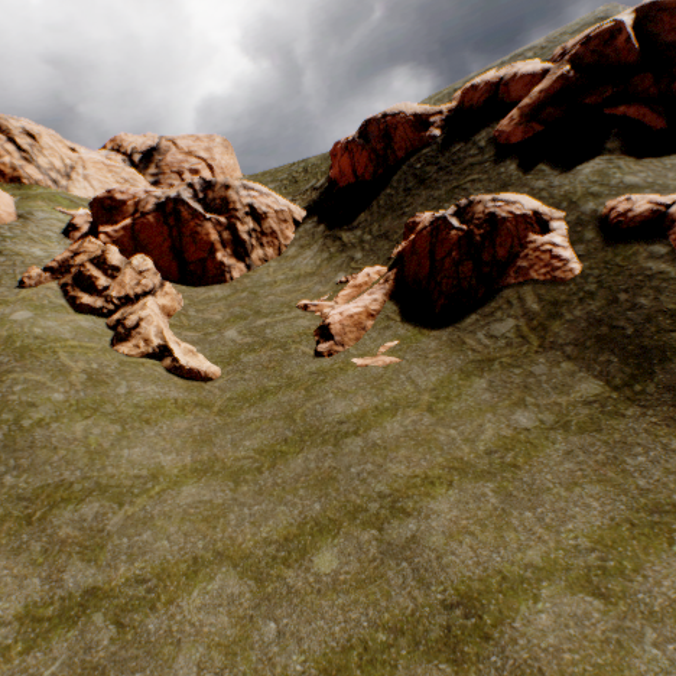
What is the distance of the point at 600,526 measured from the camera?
972 cm

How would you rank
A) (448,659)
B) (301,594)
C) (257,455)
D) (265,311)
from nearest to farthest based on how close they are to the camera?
(448,659)
(301,594)
(257,455)
(265,311)

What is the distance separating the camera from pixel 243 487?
40.5 feet

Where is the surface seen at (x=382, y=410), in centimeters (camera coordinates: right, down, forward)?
(132, 227, 1420)

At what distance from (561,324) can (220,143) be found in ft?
185

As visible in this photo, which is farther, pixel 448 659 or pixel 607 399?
pixel 607 399

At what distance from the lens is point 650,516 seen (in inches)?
383

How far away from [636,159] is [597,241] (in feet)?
16.8

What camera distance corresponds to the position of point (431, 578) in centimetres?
923

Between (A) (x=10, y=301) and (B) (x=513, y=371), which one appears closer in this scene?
(B) (x=513, y=371)

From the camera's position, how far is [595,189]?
58.4ft

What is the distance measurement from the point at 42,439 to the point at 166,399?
12.7 ft

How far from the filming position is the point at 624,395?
12357 millimetres

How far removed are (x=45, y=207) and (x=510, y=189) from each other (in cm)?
3232

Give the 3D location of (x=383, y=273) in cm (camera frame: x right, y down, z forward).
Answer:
(203, -290, 2169)

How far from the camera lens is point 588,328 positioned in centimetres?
1414

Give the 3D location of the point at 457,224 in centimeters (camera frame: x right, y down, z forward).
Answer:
(462, -440, 1882)

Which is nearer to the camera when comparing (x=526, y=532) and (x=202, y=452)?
(x=526, y=532)

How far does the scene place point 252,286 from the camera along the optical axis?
24.7 metres

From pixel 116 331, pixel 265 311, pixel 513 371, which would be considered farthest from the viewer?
pixel 265 311

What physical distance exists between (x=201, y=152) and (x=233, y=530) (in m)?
56.9

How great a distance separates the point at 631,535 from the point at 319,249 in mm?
20580

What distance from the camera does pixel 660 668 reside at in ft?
24.3
